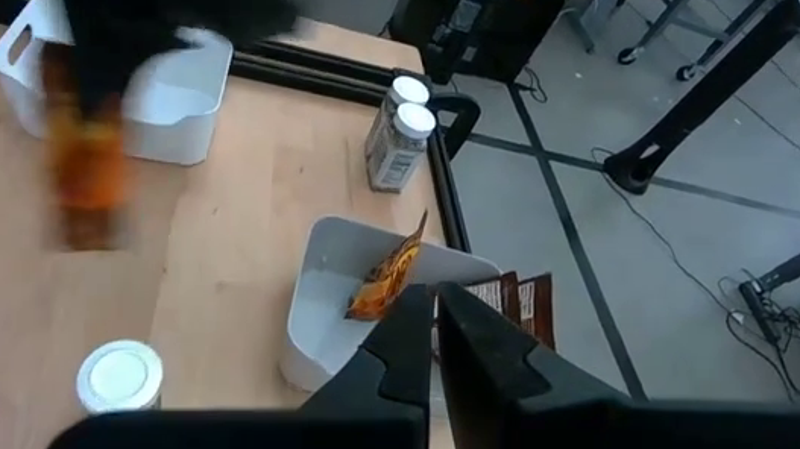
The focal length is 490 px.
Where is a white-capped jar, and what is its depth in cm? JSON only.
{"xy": [400, 143], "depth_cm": 53.7}
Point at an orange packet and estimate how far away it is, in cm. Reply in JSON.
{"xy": [383, 284], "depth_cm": 43.3}
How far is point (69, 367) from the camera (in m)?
0.368
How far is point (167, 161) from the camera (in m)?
0.513
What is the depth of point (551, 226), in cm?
200.5
